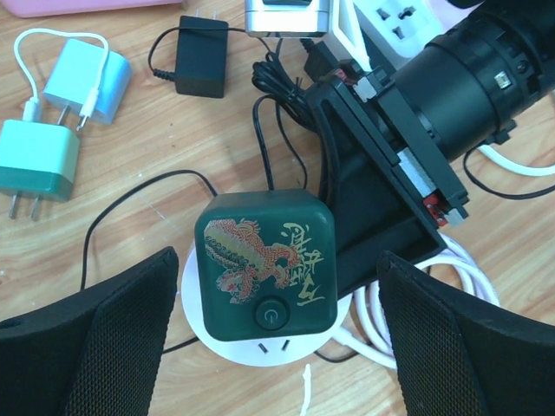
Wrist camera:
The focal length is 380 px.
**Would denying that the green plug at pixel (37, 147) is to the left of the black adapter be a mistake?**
Yes.

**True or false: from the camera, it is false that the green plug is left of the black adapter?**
False.

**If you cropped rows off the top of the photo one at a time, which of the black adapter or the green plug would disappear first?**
The black adapter.

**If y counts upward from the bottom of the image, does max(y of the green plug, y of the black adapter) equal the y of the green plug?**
No.

